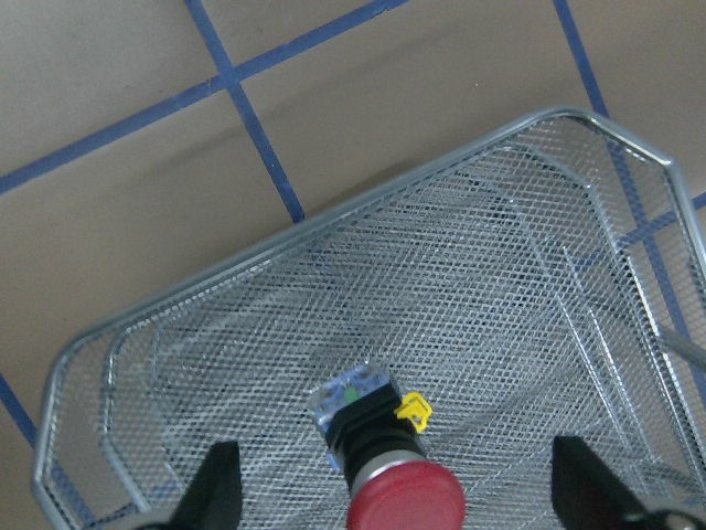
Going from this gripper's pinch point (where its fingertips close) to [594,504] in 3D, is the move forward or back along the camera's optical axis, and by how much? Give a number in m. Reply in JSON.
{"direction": "back", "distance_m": 0.040}

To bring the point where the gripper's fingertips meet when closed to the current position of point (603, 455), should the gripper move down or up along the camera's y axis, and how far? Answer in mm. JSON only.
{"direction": "down", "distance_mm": 84}

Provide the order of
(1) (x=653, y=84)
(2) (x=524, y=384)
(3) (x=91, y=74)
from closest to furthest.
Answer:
(3) (x=91, y=74) < (2) (x=524, y=384) < (1) (x=653, y=84)

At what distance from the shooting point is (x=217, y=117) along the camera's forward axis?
34.9 centimetres

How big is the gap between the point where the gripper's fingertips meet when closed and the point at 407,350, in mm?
205

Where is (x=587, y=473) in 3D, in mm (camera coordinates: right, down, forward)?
(56, 50, 123)

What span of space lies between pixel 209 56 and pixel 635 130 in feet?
1.056

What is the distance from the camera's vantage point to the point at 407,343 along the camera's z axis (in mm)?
364

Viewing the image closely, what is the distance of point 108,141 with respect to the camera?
341mm

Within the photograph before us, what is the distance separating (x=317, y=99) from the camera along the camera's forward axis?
1.173ft

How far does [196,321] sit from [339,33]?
22.1 centimetres

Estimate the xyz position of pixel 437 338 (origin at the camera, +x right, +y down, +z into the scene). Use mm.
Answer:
(59, 51, 365)

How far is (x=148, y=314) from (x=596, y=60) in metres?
0.361

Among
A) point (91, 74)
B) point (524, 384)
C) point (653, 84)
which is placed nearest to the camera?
point (91, 74)

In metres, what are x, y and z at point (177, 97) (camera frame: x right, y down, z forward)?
(-0.119, -0.113, 0.344)

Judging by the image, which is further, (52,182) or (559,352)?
(559,352)

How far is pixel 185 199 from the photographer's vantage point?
0.353 meters

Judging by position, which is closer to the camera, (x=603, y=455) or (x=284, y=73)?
(x=284, y=73)

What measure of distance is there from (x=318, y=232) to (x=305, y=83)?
16.3cm

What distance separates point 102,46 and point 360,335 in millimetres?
258

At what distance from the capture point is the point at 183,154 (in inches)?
13.74

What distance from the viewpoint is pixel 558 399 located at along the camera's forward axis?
0.375 metres

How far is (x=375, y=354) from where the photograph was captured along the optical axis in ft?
1.195

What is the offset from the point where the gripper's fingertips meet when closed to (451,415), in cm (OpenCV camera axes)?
(5.6, 4.7, 20.0)

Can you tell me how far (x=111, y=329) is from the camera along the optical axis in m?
0.236

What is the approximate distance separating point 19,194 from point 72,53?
9.9 cm
